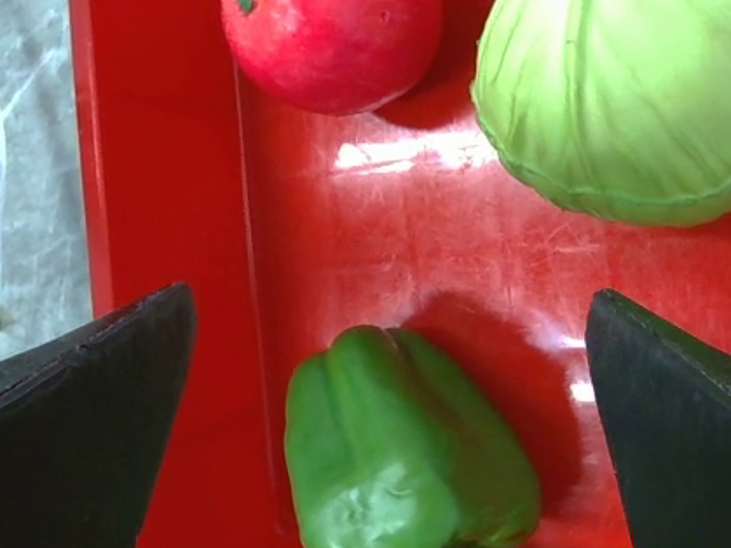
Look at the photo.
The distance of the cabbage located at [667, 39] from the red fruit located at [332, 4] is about 109 millimetres.
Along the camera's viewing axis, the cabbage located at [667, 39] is 146 millimetres out.
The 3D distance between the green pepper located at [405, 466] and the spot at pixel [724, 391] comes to 139 millimetres.
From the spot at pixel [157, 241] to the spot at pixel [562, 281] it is 163 millimetres.
